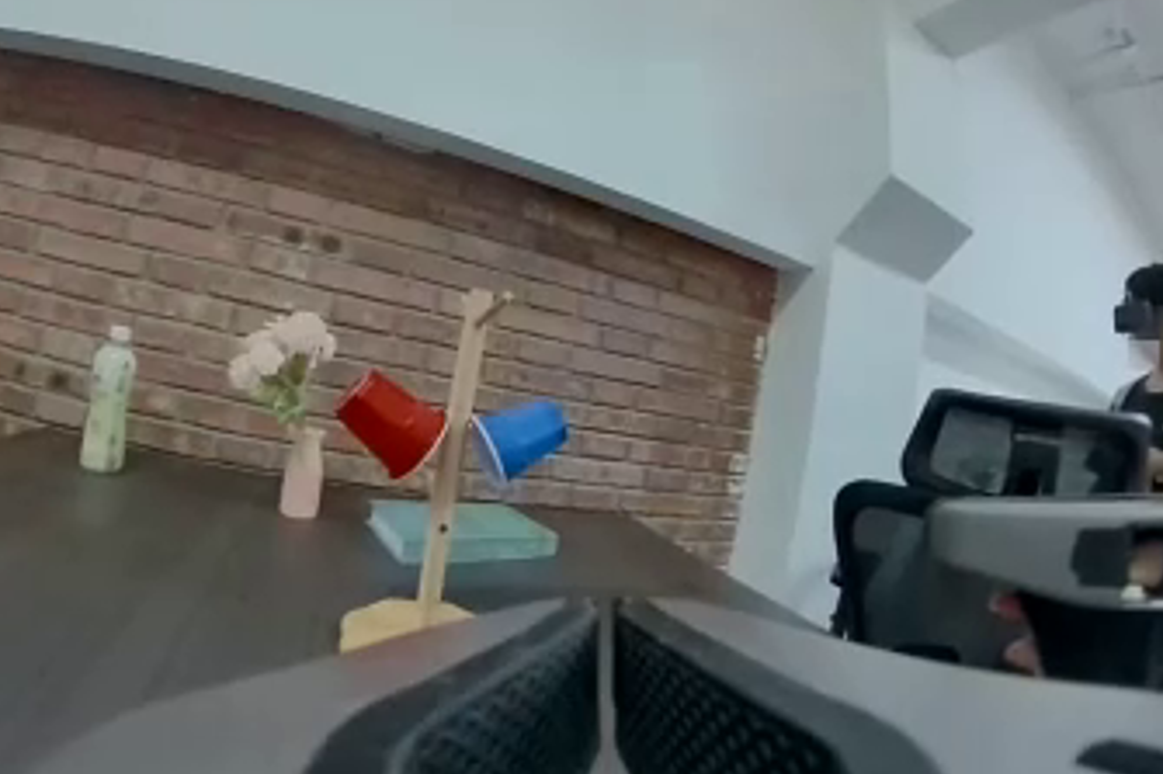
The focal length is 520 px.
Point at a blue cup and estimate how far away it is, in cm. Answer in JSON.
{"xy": [525, 435], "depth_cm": 45.8}
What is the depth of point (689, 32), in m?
1.109
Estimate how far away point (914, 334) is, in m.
1.312
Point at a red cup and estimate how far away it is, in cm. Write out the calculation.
Pixel: (387, 418)
Edge pixels: (357, 385), (428, 456)
Size in the image = √((428 - 357)² + (456 - 385)²) = 100 px
Physical size ≈ 8.2 cm
Depth = focal length · physical size / size in the image = 520 · 8.2 / 100 = 42.6 cm
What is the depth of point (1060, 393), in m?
2.131
